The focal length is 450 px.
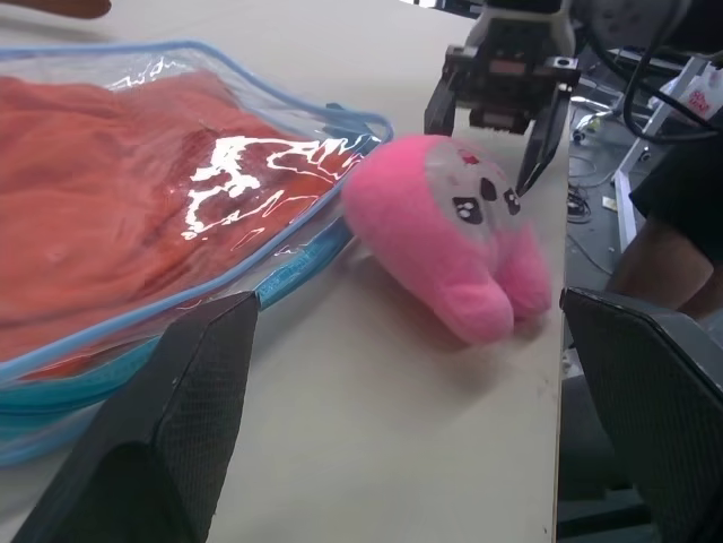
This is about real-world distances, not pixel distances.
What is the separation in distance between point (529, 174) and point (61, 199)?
0.237 metres

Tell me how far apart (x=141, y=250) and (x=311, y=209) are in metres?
0.074

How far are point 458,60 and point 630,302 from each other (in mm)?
228

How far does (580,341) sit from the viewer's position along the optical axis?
9.4cm

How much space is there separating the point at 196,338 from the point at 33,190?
0.168m

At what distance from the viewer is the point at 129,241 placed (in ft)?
0.586

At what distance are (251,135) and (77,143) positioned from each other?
0.083m

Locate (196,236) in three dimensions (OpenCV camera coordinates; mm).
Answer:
(-69, -15, 188)

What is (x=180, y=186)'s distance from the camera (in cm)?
20.6

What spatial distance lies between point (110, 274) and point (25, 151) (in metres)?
0.084

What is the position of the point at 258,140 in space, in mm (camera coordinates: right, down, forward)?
(-56, -72, 242)

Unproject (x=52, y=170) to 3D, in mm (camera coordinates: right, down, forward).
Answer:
(-136, -46, 195)

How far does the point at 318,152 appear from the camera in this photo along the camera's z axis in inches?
9.56

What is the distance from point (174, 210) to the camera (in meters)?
0.195

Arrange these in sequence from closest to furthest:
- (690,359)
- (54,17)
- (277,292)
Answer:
(690,359) → (277,292) → (54,17)

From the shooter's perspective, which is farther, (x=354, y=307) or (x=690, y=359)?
(x=354, y=307)

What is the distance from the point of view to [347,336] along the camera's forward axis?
0.652 ft

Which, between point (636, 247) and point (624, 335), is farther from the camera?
point (636, 247)

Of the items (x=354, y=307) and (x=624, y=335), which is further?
(x=354, y=307)

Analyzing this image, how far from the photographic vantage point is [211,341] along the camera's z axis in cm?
7.2

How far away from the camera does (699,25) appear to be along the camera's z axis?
0.883 feet

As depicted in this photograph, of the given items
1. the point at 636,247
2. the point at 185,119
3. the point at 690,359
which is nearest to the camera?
the point at 690,359

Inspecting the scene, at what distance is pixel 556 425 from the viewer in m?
0.191
